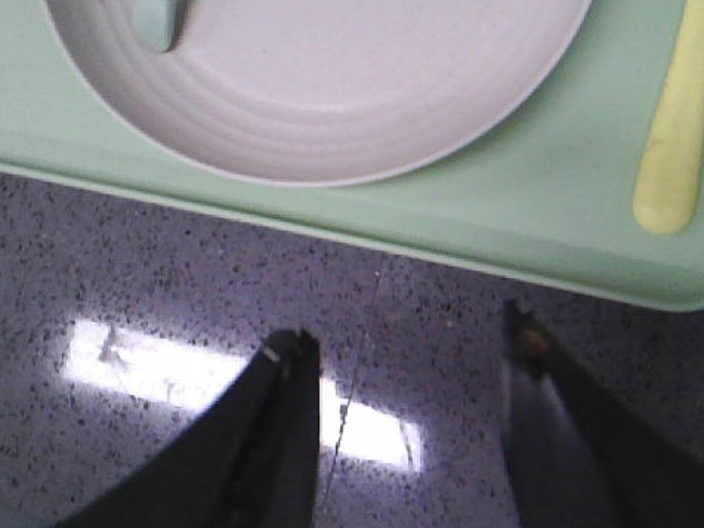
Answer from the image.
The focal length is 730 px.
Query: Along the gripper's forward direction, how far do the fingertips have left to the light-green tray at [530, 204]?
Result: 0.169 m.
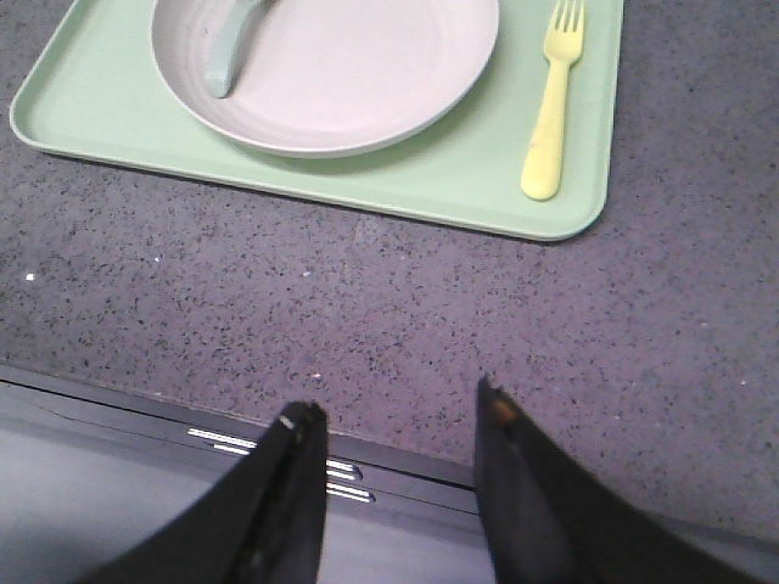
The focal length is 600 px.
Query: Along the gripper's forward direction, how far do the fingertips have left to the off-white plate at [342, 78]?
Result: 0.324 m.
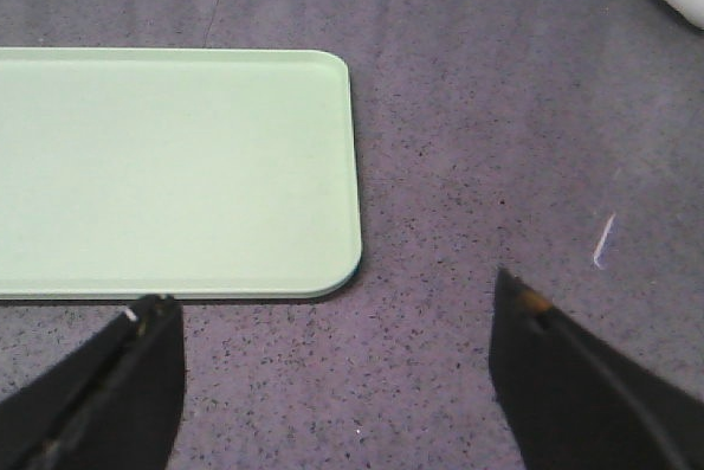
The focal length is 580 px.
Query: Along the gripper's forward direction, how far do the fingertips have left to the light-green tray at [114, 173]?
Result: 0.281 m.
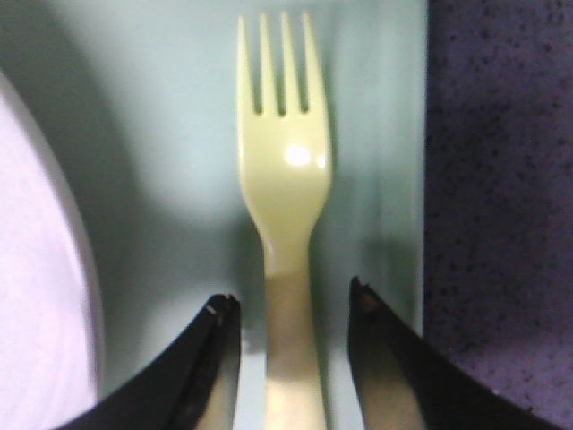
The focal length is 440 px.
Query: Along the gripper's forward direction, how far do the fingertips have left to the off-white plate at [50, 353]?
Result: 0.013 m.
